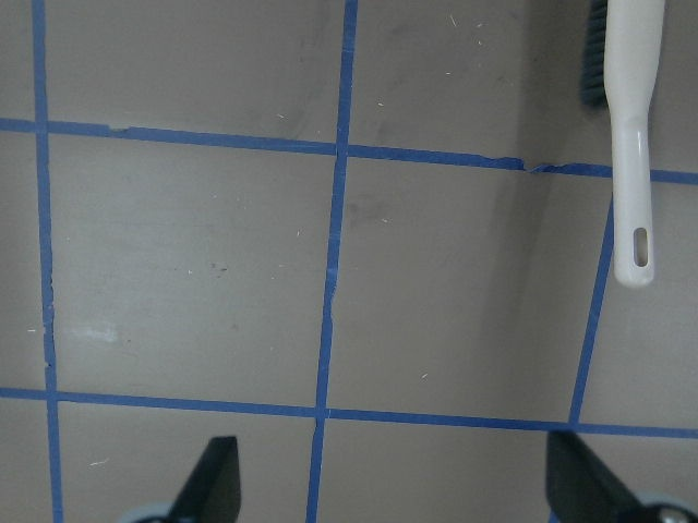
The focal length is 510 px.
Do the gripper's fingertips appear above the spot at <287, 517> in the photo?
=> yes
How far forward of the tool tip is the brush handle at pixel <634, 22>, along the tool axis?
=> about 21.7 centimetres
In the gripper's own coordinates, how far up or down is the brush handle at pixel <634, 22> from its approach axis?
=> 20.6 centimetres up
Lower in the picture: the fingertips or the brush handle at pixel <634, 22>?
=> the fingertips
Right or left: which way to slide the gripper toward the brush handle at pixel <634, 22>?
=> right
